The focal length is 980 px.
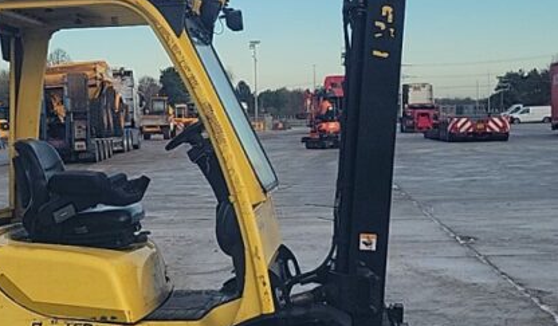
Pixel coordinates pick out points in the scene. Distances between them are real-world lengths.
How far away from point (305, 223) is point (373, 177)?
37.2ft

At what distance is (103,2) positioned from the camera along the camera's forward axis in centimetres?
472

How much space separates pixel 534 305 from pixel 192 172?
874 inches

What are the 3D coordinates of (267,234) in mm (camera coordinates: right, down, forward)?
(-59, 364, 5045)

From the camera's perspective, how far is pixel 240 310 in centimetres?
477

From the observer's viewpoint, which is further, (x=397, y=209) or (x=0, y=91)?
(x=397, y=209)

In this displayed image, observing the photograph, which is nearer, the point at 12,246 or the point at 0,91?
the point at 12,246

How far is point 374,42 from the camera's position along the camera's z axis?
490cm

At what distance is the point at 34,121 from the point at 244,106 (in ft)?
4.18

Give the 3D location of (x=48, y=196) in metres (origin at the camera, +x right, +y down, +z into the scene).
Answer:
(-1.21, 0.18, 5.10)

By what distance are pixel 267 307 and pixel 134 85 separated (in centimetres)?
4802

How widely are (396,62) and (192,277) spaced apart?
261 inches

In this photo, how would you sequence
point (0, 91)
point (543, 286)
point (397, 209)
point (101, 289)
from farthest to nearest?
1. point (397, 209)
2. point (543, 286)
3. point (0, 91)
4. point (101, 289)

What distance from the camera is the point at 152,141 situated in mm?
61780

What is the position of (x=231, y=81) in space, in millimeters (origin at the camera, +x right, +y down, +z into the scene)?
(-261, -446, 5377)

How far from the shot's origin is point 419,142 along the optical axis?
48098 mm

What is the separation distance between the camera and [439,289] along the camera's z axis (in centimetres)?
1013

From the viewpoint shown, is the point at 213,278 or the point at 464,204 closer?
the point at 213,278

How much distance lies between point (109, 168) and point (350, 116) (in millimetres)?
29755

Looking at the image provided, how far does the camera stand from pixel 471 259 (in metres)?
12.0

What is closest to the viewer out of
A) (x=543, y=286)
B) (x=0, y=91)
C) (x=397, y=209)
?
(x=0, y=91)

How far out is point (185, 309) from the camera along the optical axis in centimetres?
512

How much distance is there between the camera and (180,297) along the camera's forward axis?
5.48 m
